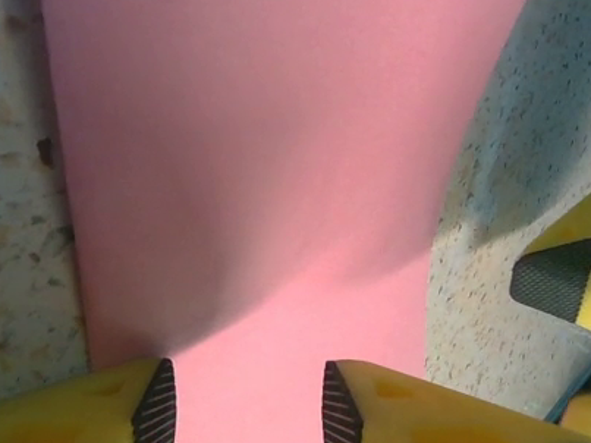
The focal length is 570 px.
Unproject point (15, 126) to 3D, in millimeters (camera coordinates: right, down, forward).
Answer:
(-31, -11, 61)

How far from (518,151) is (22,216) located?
151 mm

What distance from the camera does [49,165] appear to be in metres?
0.066

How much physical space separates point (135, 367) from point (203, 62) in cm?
4.5

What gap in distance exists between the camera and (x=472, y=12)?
0.128 meters

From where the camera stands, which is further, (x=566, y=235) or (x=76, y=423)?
(x=566, y=235)

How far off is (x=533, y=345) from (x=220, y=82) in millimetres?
240

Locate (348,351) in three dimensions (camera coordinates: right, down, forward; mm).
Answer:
(12, 31, 140)

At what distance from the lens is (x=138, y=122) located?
0.238 ft

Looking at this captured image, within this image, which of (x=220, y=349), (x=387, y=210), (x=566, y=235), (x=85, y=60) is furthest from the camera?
(x=566, y=235)

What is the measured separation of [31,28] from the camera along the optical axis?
5.8cm

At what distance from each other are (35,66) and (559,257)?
14.8 centimetres

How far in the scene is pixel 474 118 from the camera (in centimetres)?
14.7

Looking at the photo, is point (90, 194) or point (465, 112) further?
point (465, 112)

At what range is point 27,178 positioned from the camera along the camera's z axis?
64 millimetres

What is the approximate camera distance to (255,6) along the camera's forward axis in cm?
8.1

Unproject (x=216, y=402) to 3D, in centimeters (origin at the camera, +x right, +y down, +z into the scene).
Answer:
(-1.5, 3.4, 10.8)

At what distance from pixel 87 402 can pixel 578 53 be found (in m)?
0.182

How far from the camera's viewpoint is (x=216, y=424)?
110 mm

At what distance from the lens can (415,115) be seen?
12.4cm

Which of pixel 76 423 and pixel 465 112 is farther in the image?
pixel 465 112

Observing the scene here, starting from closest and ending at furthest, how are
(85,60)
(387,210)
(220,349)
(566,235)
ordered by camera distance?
1. (85,60)
2. (220,349)
3. (387,210)
4. (566,235)

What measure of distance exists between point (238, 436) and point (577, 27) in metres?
0.155
